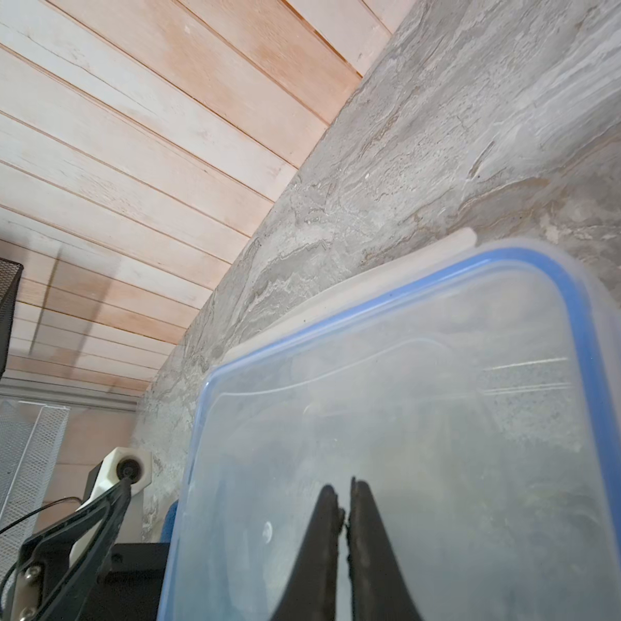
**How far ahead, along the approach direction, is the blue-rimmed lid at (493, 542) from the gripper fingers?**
3.3 centimeters

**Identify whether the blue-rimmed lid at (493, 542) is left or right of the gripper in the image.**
Right

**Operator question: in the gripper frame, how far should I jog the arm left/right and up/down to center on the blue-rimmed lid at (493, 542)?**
6.5 centimeters to the right / 7.0 centimeters down

